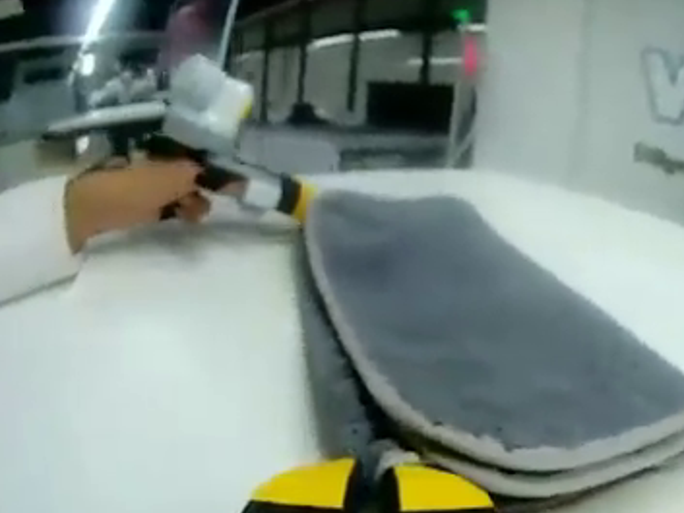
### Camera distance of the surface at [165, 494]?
4.9 in.

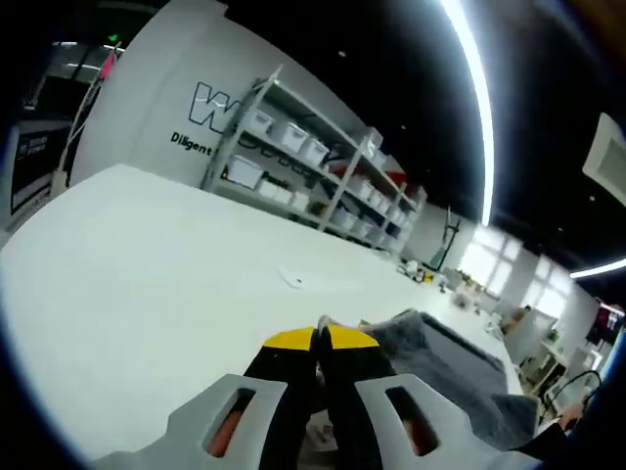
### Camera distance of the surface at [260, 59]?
72.3 in.

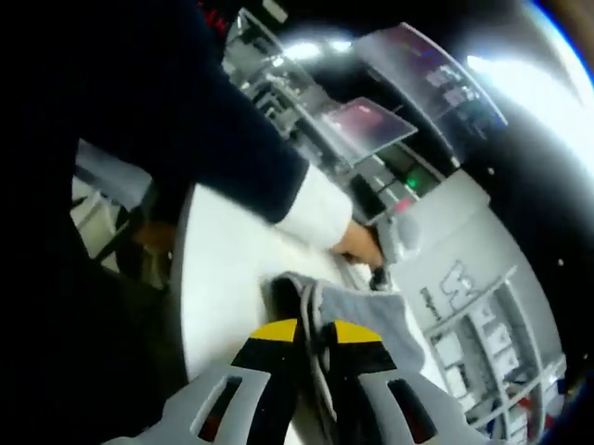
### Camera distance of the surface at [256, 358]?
2.7 in.

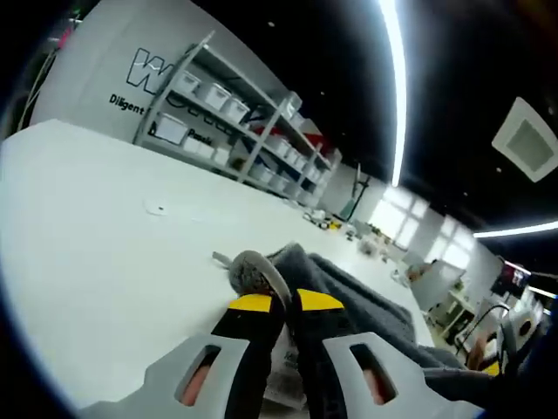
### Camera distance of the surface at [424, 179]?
158.2 in.

